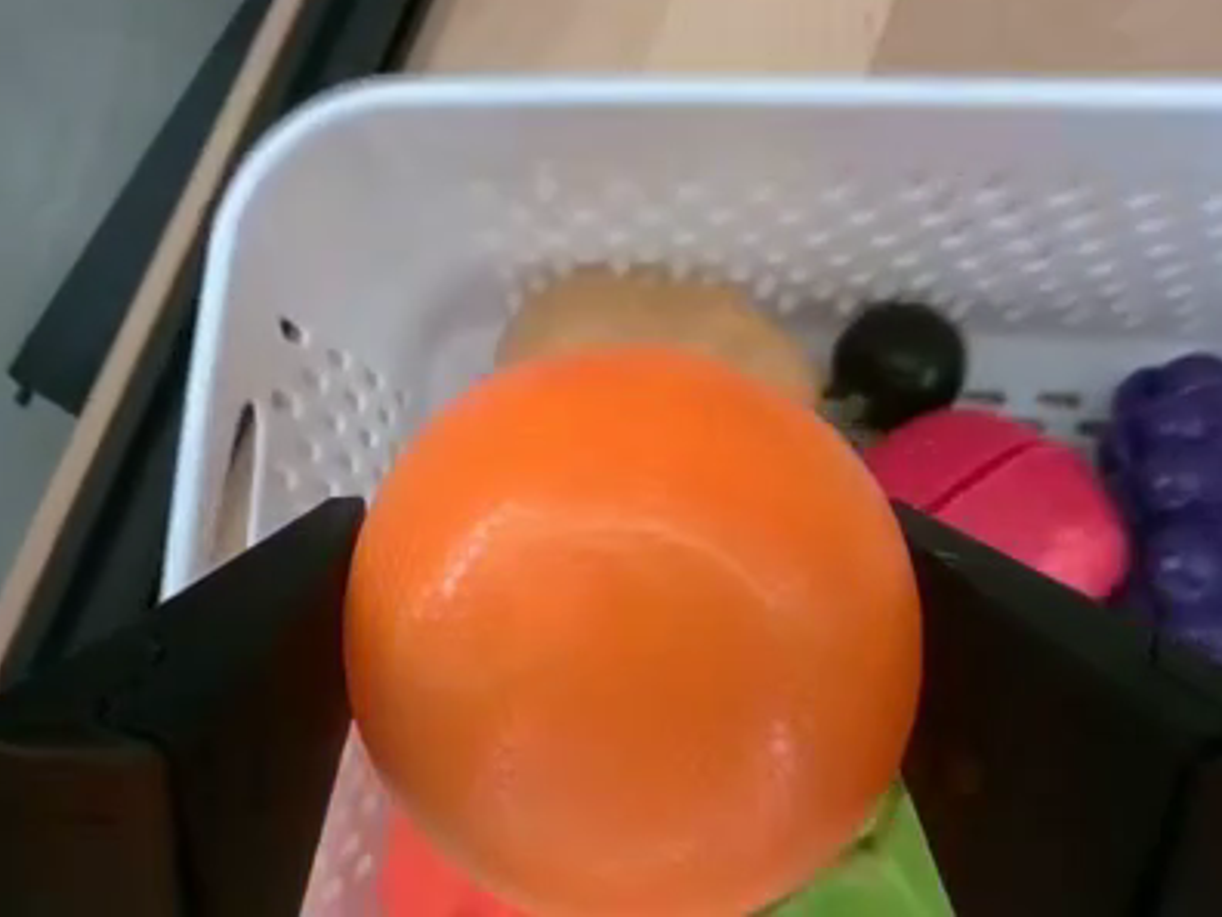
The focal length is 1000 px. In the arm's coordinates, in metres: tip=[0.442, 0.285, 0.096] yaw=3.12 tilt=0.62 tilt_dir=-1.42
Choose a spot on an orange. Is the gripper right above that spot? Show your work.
Orange: pixel (637, 628)
Where the gripper would land: (620, 545)
Offset right in the picture ≈ 0.002 m
Offset up in the picture ≈ -0.009 m
Picture right, in the arm's axes = (cos(yaw), sin(yaw)) = (cos(3.12), sin(3.12)) = (-1.000, 0.022)
Picture up, in the arm's axes = (-sin(yaw), cos(yaw)) = (-0.022, -1.000)
Move = offset right · picture right + offset up · picture up = 0.002 · (-1.000, 0.022) + (-0.009) · (-0.022, -1.000) = (-0.002, 0.009) m
New position = tip + move = (0.442, 0.285) + (-0.002, 0.009) = (0.440, 0.294) m
Length of the move = √((-0.002)² + 0.009²) = 0.009 m
Lined up (within 0.02 m)? 0.009 < 0.02, so yes
